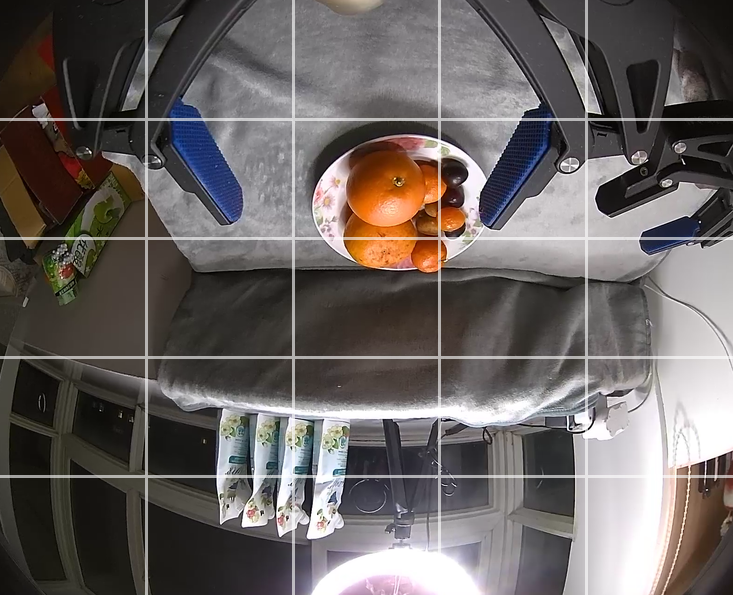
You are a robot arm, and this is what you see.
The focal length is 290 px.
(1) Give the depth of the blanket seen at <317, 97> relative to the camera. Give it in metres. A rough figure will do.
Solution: Approximately 0.19 metres
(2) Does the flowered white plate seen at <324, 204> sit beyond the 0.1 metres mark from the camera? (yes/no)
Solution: Yes
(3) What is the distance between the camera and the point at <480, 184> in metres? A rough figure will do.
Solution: Approximately 0.24 metres
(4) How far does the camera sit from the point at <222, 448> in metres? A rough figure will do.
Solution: Approximately 0.42 metres
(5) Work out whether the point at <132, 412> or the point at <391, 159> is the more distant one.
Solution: The point at <132, 412>
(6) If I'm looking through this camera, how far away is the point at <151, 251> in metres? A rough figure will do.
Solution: Approximately 0.45 metres
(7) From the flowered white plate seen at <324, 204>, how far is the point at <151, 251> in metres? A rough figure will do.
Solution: Approximately 0.43 metres
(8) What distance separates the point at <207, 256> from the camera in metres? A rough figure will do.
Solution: Approximately 0.37 metres
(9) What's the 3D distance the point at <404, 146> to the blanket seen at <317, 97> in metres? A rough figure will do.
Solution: Approximately 0.08 metres
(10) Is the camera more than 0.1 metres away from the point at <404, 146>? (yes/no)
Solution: Yes
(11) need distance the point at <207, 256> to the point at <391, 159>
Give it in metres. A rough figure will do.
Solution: Approximately 0.30 metres
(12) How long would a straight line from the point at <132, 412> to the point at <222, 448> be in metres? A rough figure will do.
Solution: Approximately 1.07 metres
